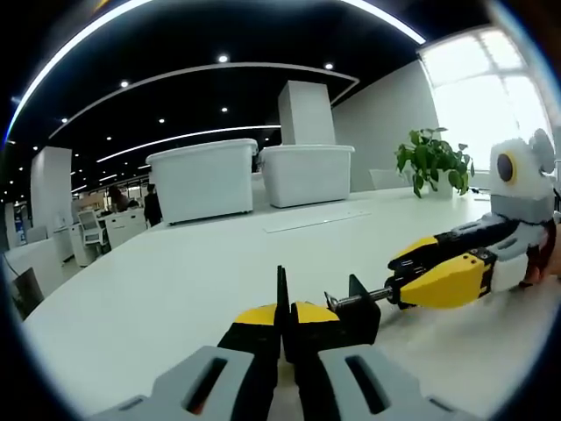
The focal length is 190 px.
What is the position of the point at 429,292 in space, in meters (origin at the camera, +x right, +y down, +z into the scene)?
(0.077, 0.042, 0.070)

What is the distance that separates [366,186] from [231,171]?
3.351 meters

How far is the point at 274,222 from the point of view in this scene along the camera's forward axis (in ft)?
1.681

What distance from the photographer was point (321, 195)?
30.41 inches

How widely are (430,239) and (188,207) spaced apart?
0.692 metres

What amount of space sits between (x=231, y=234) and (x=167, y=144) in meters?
4.948

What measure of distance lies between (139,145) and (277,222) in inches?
202.54

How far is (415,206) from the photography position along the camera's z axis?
51.4 centimetres

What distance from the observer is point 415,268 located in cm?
9.6

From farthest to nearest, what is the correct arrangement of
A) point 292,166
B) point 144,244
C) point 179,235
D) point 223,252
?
point 292,166 → point 179,235 → point 144,244 → point 223,252

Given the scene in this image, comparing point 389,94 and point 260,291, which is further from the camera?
point 389,94

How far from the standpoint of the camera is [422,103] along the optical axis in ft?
5.846

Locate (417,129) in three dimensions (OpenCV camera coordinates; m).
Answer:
(1.948, -1.248, 2.016)

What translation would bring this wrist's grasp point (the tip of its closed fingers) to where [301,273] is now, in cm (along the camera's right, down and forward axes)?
(2.1, 2.1, 8.9)

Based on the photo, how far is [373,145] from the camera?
119.52 inches

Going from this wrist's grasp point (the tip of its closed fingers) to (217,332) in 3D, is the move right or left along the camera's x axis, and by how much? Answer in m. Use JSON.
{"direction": "left", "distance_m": 0.052}

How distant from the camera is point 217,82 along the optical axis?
8.583ft

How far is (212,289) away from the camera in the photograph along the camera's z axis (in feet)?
0.608

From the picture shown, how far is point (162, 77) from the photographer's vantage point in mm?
1768

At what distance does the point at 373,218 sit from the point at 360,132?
3.567m

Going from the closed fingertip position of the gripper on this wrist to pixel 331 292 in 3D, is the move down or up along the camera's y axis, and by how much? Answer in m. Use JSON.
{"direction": "down", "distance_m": 0.026}

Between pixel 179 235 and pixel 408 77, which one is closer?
pixel 179 235

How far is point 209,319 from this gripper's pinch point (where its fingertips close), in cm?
7.9

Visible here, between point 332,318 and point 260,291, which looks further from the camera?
point 260,291

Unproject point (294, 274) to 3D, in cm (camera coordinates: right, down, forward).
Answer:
(1.0, 7.2, 21.3)

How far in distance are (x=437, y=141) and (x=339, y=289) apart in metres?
0.865

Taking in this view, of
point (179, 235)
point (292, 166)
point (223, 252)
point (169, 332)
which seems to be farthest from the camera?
point (292, 166)
